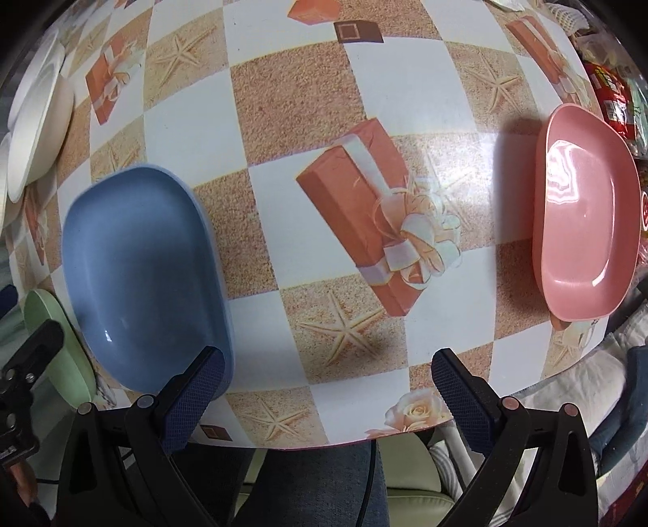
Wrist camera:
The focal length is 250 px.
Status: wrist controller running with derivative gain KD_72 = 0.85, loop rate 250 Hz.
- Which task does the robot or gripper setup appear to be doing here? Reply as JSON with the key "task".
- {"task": "handling or arranging dishes on a table"}
- Find the depth of the table located at <324, 122>. Roughly is fine.
- The table located at <324, 122> appears at a camera distance of 11 centimeters.
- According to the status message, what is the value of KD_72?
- KD_72 is 0.85.
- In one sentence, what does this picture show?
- Two black gripper arms reach over a table with a checkered, starfish-and-gift print, where a blue dish, a pink dish, a green dish and some white bowls sit.
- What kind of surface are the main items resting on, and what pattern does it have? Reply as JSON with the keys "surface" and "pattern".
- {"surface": "table with a printed cover", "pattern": "checkered with starfish and gift boxes"}
